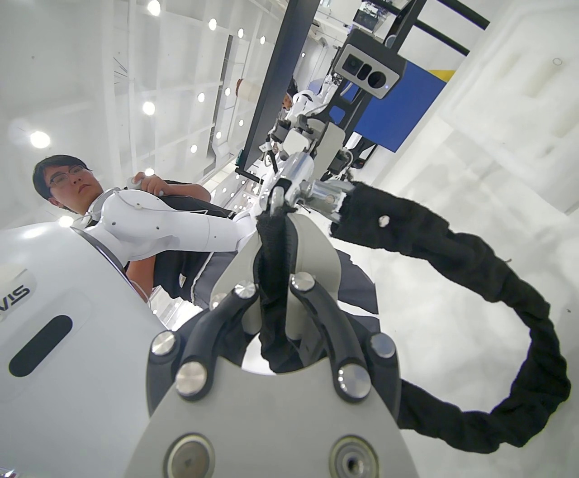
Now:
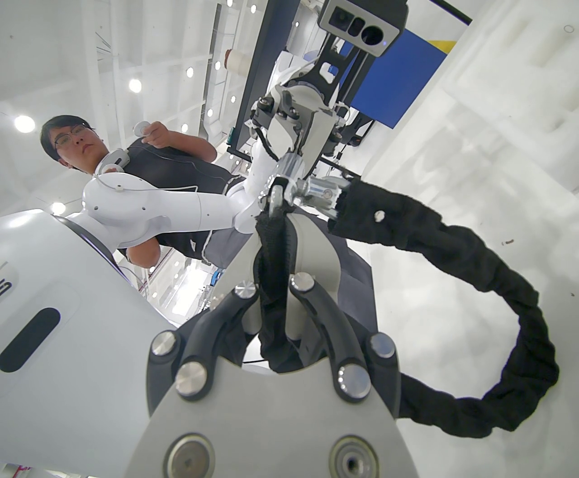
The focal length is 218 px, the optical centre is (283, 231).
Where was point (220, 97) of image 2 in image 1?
[229, 121]
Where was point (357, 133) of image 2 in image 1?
[360, 156]
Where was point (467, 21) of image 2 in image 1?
[465, 52]
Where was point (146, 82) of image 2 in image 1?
[160, 105]
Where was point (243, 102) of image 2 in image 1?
[252, 125]
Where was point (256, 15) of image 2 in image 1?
[265, 46]
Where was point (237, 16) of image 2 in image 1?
[247, 47]
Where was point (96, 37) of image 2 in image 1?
[114, 62]
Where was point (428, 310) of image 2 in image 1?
[432, 329]
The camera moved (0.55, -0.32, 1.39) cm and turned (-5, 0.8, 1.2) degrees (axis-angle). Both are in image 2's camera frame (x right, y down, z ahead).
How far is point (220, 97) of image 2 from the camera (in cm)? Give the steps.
Match in image 1: (229, 121)
Lens distortion: small
With the camera's turn undone = (229, 121) rotated by (5, -0.8, -1.2) degrees = (220, 97)
Shift in x = 220 - 220 = 0 px, too small to triangulate
Depth ≈ 528.7 cm
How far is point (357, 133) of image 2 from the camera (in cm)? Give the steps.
Match in image 1: (360, 156)
Lens distortion: small
With the camera's turn undone = (360, 156) rotated by (5, -0.8, -1.2) degrees = (357, 133)
Shift in x = 357 - 357 = 0 px, too small to triangulate
Depth ≈ 224.0 cm
